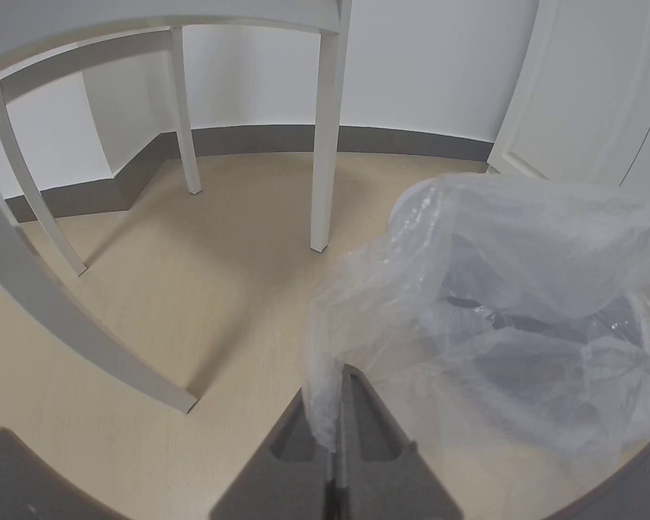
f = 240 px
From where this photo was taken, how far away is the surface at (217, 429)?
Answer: Roughly 24 centimetres
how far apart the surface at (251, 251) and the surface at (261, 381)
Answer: Roughly 24 centimetres
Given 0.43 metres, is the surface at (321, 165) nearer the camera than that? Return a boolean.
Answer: True
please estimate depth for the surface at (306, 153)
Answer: Roughly 76 centimetres
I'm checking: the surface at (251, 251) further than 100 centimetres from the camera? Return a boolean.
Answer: False
